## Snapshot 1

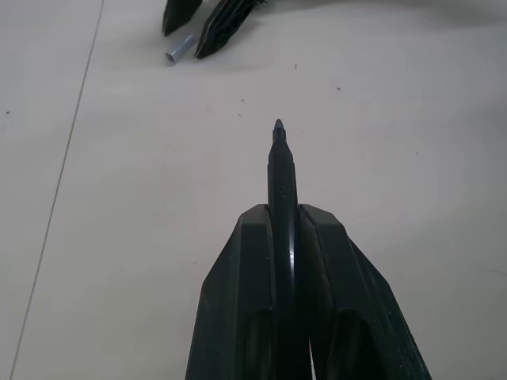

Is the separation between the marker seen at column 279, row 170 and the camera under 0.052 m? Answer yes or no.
No
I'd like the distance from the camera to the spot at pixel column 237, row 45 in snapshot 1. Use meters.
0.28 m
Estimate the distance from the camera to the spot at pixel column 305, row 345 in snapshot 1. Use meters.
0.07 m
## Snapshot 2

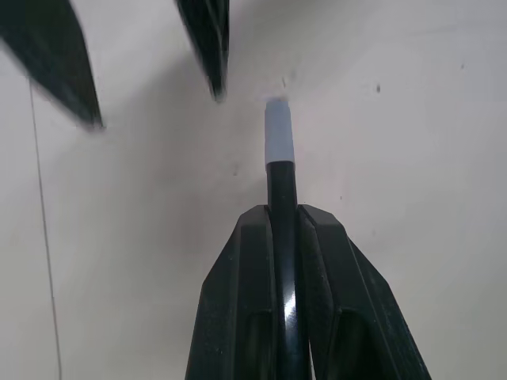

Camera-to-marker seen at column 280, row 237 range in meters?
0.08 m
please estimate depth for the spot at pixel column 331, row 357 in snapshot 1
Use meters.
0.06 m
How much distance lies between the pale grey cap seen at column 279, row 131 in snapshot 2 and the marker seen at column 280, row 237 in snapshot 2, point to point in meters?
0.04 m
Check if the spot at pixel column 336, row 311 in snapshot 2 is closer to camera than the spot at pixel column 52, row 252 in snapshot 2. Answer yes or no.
Yes
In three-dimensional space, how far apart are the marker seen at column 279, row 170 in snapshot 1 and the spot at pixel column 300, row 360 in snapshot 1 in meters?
0.05 m
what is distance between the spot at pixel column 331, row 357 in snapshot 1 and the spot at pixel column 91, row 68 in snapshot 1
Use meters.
0.31 m
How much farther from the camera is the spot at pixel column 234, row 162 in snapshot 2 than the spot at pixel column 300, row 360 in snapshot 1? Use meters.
0.09 m
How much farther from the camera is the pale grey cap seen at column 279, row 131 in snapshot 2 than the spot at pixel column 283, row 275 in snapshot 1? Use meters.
0.03 m
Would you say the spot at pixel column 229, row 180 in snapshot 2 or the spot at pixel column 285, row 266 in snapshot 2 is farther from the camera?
The spot at pixel column 229, row 180 in snapshot 2
